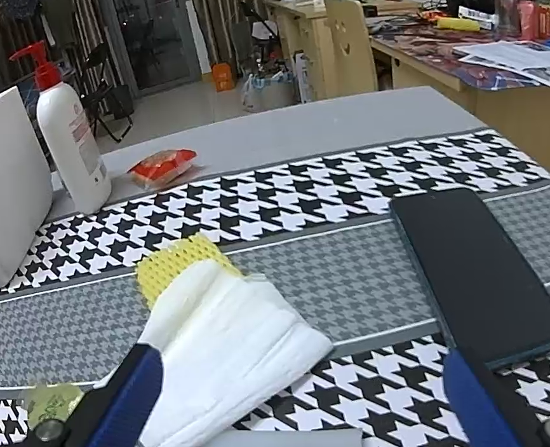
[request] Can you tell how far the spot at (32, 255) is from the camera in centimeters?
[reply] 36.4
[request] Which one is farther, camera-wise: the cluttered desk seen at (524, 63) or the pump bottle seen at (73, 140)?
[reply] cluttered desk
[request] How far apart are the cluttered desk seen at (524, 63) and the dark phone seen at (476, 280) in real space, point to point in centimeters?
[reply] 63.3
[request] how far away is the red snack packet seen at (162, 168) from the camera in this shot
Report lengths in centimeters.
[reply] 40.4
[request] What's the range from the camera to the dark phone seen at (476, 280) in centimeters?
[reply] 21.7
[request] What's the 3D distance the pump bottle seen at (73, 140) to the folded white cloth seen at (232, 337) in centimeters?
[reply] 28.1
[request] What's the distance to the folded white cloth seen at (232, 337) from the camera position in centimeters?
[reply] 21.7
